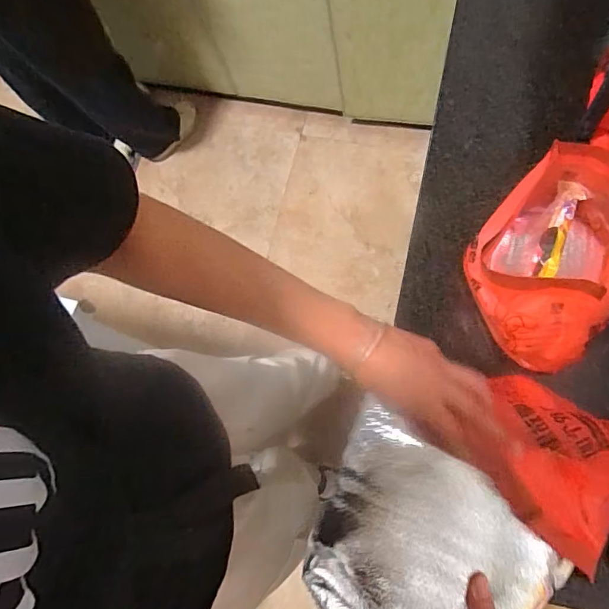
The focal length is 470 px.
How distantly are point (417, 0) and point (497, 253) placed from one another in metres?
0.803

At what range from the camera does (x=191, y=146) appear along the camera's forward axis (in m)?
1.615

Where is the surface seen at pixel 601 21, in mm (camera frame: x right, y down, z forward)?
(462, -441, 662)

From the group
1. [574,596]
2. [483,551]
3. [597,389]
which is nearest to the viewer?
[483,551]

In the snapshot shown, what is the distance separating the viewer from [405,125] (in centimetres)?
152.0

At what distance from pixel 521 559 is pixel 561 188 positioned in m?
0.407

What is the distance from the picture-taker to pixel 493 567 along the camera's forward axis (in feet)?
1.214

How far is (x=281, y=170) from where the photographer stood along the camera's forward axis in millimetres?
1607

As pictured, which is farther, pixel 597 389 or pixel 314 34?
pixel 314 34

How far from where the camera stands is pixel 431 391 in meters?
0.381

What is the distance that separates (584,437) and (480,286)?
0.197 m

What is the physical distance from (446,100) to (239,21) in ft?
2.885

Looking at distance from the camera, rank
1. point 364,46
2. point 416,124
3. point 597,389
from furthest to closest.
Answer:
point 416,124, point 364,46, point 597,389

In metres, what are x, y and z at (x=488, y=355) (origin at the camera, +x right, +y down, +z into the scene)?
(0.244, 0.068, 0.584)

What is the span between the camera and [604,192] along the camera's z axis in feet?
1.618

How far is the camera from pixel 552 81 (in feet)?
2.162

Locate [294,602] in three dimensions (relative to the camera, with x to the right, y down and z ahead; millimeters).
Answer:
(-13, 792, 1275)

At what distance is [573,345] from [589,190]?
7.30 inches

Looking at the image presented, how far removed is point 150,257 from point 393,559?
317 millimetres

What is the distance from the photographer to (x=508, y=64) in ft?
2.264

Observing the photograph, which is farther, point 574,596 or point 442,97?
point 442,97

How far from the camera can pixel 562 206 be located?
517 millimetres

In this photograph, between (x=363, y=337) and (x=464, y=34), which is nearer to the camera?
(x=363, y=337)
